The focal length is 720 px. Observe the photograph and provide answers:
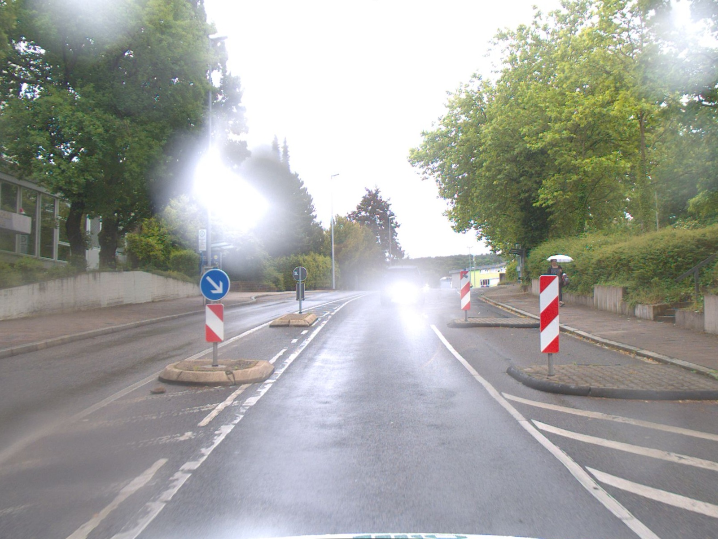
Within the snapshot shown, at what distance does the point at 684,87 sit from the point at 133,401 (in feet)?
45.5

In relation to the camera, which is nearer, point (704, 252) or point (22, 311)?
point (704, 252)

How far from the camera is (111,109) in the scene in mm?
25436

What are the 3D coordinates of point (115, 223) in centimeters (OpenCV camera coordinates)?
(-1013, -181, 3035)

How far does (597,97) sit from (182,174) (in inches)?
717

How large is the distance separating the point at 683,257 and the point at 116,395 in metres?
15.0

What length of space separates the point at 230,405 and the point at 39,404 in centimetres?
233

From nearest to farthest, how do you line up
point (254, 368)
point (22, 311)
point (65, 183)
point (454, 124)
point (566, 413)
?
point (566, 413) → point (254, 368) → point (22, 311) → point (65, 183) → point (454, 124)

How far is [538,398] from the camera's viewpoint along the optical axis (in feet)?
31.0

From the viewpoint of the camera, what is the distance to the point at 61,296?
76.4ft

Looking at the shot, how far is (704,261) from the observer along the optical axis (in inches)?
656

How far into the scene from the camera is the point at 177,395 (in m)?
9.65

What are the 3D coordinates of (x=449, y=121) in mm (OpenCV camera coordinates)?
(4976, -7691, 39532)

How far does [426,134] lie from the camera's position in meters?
41.7

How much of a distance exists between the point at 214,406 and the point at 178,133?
1863 cm

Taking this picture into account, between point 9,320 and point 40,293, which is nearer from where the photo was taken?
point 9,320

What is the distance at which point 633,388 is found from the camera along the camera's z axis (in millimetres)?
8725

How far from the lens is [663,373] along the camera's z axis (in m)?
9.65

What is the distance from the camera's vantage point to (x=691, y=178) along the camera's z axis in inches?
564

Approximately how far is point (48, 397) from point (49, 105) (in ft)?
51.7

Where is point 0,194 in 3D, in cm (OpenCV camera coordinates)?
(-1533, -304, 3124)

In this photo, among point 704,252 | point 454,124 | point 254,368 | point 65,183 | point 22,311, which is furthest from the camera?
point 454,124

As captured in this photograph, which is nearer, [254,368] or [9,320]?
[254,368]
